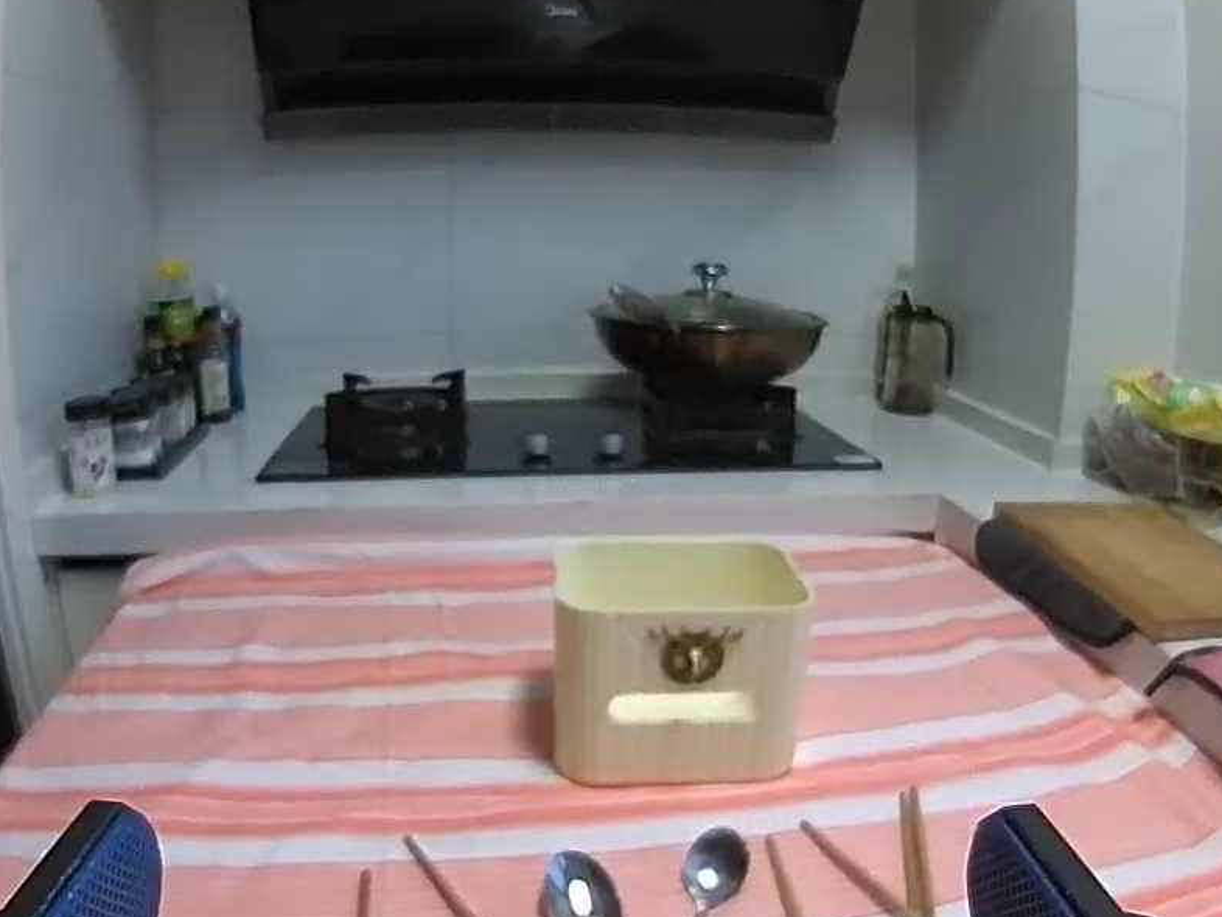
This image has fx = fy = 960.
Q: Which has the lower depth value, the large spoon seen at [582, 908] or the beige utensil holder? Tell me briefly.
A: The large spoon, by the look of it.
Q: Would the beige utensil holder go between two walls 4.5 inches apart? (Y/N)
A: N
